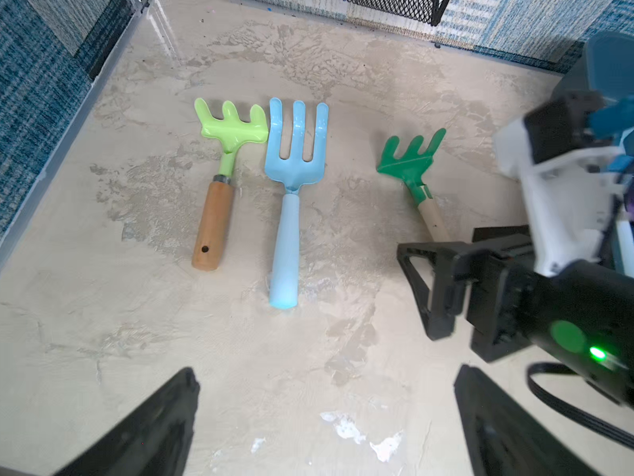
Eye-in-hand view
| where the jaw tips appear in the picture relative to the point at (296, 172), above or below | below |
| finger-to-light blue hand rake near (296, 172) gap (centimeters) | 22 |
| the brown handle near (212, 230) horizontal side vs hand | left |
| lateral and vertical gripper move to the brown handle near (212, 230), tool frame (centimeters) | 11 to the left; 2 down |
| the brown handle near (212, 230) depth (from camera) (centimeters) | 25 |
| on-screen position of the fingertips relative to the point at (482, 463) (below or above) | above |
